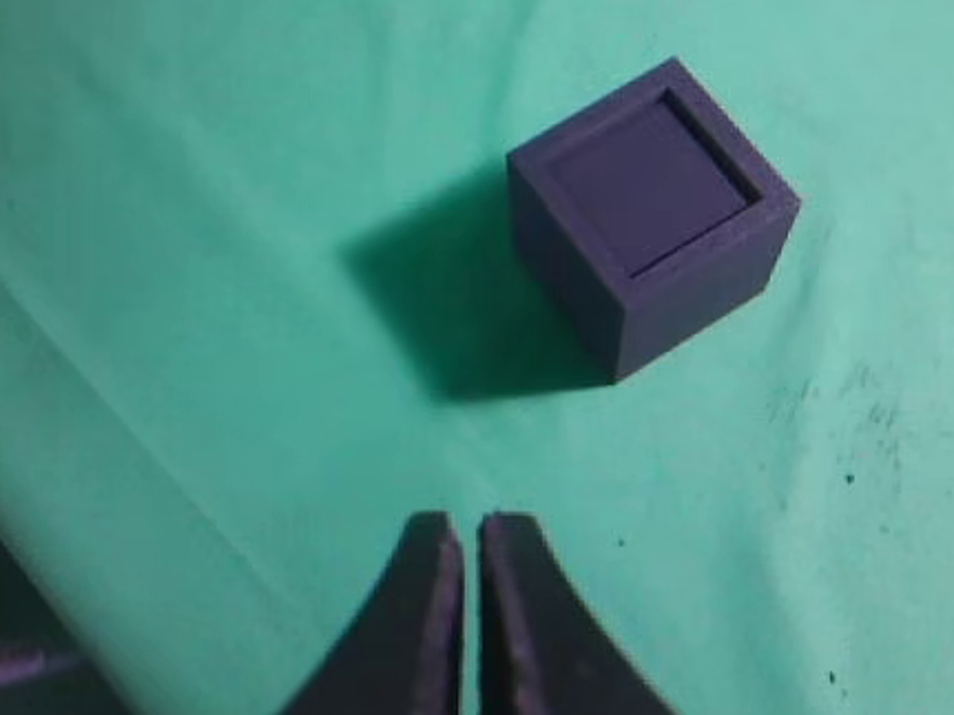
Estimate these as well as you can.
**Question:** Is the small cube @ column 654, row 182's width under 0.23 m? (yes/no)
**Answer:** Yes.

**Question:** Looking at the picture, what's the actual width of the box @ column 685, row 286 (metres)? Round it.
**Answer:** 0.11

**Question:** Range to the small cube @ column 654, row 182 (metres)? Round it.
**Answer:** 0.43

